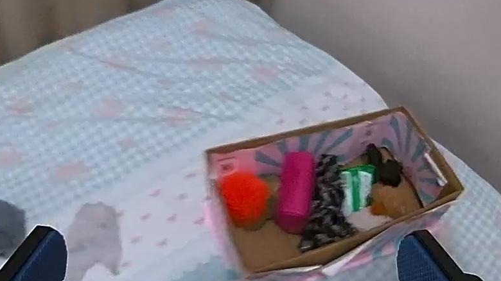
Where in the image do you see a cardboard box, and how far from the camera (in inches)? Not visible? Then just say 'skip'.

(444, 203), 17.8 inches

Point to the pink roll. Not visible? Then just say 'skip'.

(296, 193)

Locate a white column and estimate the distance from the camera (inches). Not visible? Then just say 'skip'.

skip

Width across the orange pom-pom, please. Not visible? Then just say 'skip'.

Approx. 2.5 inches.

